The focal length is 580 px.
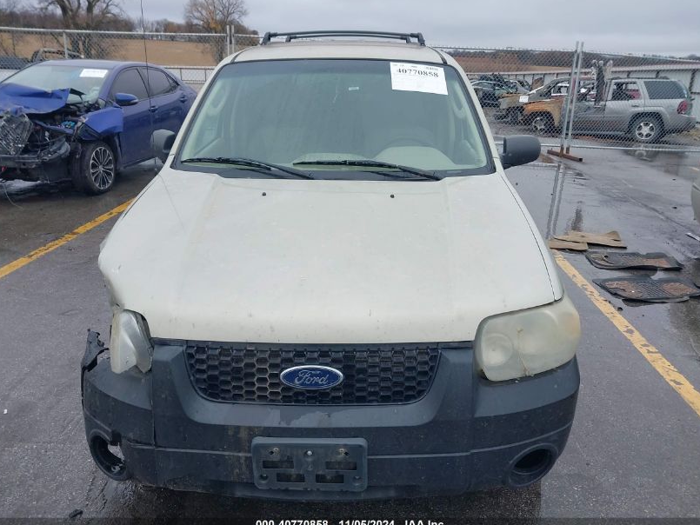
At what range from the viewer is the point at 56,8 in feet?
135

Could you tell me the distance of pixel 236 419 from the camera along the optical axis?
6.32 feet

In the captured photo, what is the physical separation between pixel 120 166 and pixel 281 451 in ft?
23.3

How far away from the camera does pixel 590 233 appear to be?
6.76 metres

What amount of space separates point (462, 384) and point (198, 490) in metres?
1.00

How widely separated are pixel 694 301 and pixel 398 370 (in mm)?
4041

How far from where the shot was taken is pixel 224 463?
1960 millimetres

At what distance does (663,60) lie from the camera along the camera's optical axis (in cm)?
1215

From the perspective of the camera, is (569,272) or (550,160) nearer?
(569,272)

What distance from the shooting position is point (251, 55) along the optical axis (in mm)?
3628

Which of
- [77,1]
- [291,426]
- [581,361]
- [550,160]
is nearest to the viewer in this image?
[291,426]

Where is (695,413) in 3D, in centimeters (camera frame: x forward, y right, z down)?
(330, 198, 87)

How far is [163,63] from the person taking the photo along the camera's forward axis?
18.6m

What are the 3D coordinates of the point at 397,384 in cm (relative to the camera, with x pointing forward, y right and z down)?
(196, 16, 42)

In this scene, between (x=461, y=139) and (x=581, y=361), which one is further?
(x=581, y=361)

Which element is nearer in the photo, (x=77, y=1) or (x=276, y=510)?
(x=276, y=510)

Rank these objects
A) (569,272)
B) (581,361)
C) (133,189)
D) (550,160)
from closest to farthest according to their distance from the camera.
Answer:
(581,361) → (569,272) → (133,189) → (550,160)

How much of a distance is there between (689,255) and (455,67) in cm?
404

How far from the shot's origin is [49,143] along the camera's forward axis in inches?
276

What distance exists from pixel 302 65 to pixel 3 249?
411cm

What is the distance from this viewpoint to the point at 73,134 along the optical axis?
709 cm

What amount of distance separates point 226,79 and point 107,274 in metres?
1.72

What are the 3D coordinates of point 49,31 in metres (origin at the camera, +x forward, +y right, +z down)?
(13.72, -7.14, -5.48)
